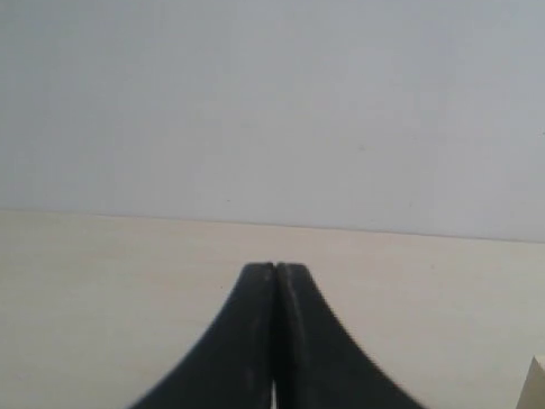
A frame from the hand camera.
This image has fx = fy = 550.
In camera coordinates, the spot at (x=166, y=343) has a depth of 55.8 centimeters.
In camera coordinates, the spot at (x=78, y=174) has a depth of 74.4 centimeters.
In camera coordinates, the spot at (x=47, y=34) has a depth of 65.5 centimeters.
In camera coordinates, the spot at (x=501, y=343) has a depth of 59.6 centimeters.
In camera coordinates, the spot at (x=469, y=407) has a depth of 51.5 centimeters.
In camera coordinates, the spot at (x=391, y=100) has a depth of 69.5 centimeters.
